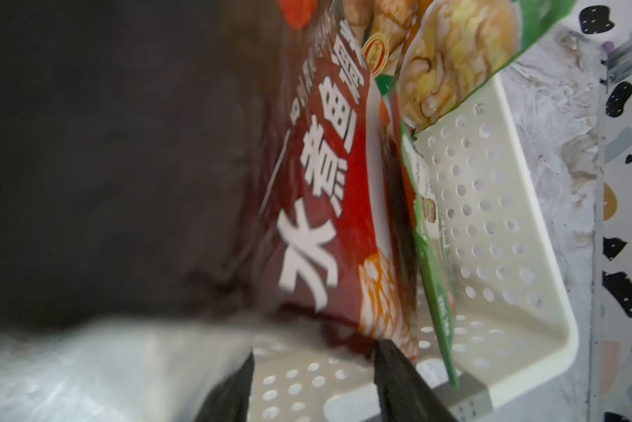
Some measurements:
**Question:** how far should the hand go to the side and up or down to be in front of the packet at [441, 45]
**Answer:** Slide 3.4 inches to the right and 4.4 inches up.

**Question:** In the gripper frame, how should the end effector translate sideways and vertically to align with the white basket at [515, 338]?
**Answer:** To line the gripper up with the white basket at [515, 338] in its own frame, it should move 4.8 inches to the right and 1.7 inches down.

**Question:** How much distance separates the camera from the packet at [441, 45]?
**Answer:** I'd say 6.6 inches.

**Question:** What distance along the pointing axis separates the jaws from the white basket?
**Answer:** Around 1.6 inches forward.

